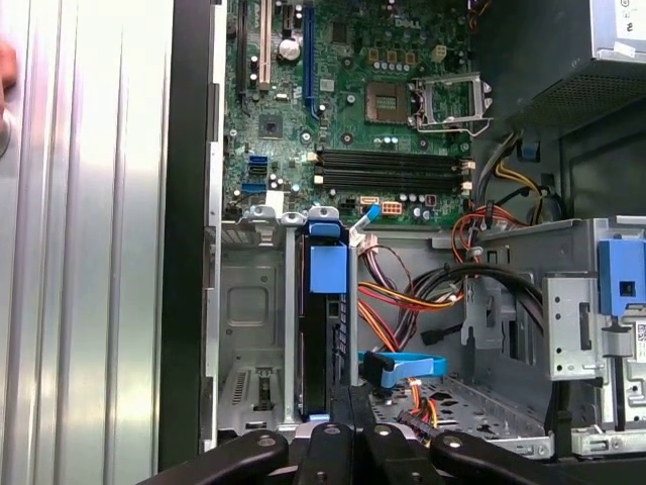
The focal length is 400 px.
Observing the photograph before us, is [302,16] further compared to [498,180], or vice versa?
[498,180]

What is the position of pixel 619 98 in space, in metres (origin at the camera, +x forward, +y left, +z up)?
(0.311, -0.234, 0.118)

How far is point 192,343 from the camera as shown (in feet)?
0.637

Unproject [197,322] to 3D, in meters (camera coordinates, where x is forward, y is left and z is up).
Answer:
(0.195, 0.062, -0.037)

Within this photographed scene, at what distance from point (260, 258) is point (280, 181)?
73 mm

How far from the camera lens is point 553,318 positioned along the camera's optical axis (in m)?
0.236

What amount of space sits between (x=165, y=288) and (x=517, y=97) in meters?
0.315

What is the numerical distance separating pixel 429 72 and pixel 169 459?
1.262 feet

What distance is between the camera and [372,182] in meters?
0.370

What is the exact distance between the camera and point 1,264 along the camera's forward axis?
34.1 cm

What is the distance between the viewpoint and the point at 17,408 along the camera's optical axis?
336 millimetres

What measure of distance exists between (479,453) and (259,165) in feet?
0.981

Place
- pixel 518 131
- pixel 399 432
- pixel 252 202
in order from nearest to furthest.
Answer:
pixel 399 432 → pixel 252 202 → pixel 518 131

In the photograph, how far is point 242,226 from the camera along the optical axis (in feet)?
0.782

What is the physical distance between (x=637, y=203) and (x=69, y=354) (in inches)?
19.84

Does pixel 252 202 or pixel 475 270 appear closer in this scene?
pixel 475 270

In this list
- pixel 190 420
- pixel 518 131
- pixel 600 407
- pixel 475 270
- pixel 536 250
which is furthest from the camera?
pixel 518 131

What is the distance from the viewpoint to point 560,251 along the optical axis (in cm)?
27.1

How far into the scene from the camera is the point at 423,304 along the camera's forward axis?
313 mm

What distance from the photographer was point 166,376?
7.53 inches

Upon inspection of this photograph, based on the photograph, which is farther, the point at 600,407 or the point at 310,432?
the point at 600,407

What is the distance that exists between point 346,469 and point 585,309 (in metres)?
0.216

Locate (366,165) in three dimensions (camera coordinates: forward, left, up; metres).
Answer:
(0.370, -0.041, 0.077)
